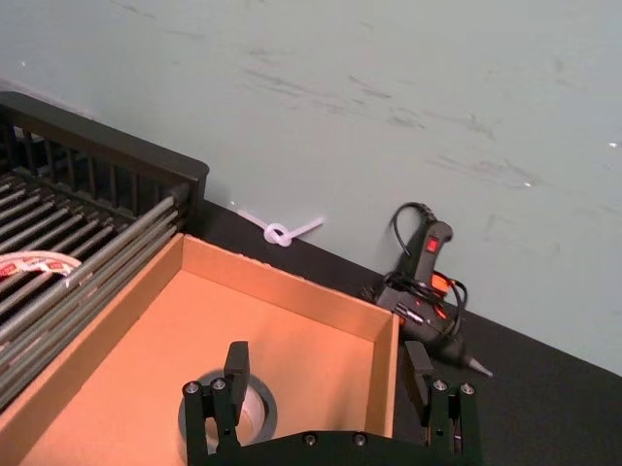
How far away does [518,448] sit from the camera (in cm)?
29.1

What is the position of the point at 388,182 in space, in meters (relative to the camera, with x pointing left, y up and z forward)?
(-0.070, 0.053, 0.360)

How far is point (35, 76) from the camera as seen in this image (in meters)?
0.44

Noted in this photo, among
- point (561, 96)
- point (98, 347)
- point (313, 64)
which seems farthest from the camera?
point (313, 64)

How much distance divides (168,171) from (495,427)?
336mm

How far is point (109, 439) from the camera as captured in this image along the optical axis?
0.739 ft

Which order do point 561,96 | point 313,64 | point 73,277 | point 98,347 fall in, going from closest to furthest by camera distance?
point 73,277 → point 98,347 → point 561,96 → point 313,64

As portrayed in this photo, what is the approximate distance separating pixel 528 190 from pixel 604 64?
0.10m

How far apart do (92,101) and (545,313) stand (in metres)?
0.54

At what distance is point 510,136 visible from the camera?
1.012 feet

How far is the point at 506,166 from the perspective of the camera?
0.32 m

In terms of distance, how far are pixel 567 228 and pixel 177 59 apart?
39.2 cm

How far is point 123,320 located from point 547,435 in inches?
13.50

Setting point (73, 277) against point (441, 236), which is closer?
point (73, 277)

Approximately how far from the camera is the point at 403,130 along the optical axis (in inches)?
13.08

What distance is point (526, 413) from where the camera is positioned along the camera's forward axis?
320 mm

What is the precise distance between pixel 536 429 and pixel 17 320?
370mm

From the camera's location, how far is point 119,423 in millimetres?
233

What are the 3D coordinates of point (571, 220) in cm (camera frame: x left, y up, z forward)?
(-22.3, 1.5, 32.7)

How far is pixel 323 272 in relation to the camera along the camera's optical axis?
39.6 centimetres

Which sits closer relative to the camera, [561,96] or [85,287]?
[85,287]

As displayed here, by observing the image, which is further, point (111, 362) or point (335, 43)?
point (335, 43)

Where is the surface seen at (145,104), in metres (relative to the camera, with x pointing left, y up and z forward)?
(0.180, 0.145, 0.408)
